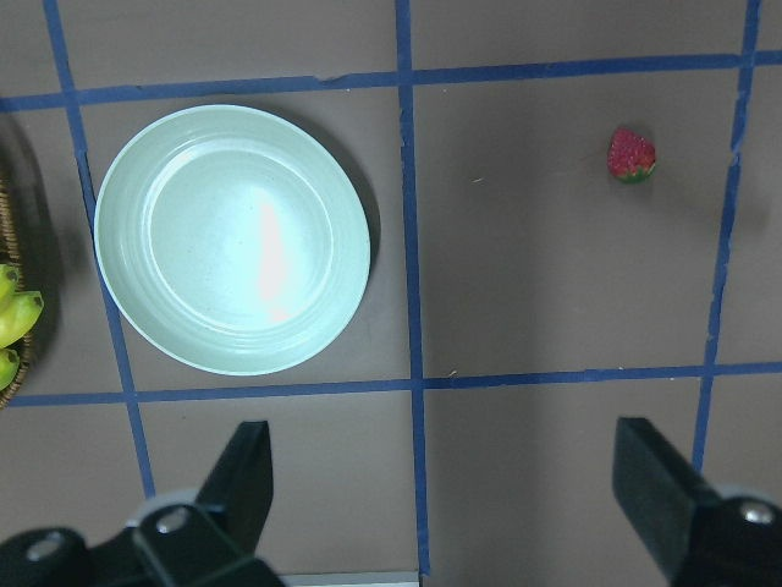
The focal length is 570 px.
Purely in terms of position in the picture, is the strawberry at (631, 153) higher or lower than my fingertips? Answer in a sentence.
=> In the picture, the strawberry at (631, 153) appears higher than the fingertips.
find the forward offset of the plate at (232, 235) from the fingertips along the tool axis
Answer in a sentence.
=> Counting only the direction the gripper points, the plate at (232, 235) is ahead of the jaw tips by 27.7 cm.
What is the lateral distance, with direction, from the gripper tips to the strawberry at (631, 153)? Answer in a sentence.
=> The lateral move that lines the hand up with the strawberry at (631, 153) is 14.1 cm to the right.
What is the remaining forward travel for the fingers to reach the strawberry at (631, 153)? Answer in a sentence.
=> Along the gripper's pointing direction, the strawberry at (631, 153) lies ahead of the fingertips by 26.0 cm.
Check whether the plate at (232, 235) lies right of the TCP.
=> No
